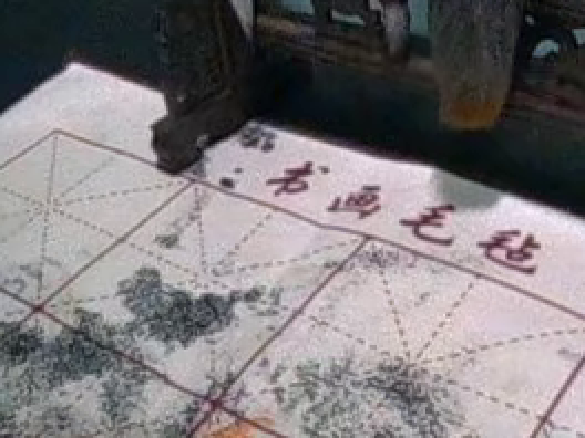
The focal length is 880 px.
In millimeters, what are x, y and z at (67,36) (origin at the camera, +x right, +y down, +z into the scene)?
(-139, -113, 551)

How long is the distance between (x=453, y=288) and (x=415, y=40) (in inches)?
4.23

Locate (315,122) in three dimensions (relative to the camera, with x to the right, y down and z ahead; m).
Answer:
(0.011, -0.047, 0.433)

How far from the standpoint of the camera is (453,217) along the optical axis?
1.181 feet

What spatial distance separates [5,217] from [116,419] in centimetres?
14.6

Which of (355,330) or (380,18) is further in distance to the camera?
(380,18)

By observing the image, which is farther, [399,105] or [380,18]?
[399,105]

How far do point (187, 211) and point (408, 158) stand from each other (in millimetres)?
103

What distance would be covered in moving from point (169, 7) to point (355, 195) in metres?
0.12

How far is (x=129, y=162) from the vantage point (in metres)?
0.43

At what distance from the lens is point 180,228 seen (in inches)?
15.20

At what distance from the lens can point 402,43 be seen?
1.098 feet

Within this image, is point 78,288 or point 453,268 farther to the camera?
point 78,288

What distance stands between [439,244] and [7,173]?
0.22 m

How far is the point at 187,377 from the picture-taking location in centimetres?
31.6

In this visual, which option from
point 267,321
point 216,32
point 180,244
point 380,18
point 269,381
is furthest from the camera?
point 216,32

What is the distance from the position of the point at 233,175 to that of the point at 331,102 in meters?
0.07

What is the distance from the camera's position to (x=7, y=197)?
0.42 meters

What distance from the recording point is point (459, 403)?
28.8 cm

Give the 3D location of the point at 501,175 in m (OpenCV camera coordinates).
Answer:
(0.090, -0.018, 0.378)

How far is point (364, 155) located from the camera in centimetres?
40.5

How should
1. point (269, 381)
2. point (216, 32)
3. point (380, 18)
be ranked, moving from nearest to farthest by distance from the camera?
point (269, 381)
point (380, 18)
point (216, 32)

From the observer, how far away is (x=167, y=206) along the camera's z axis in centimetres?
40.1
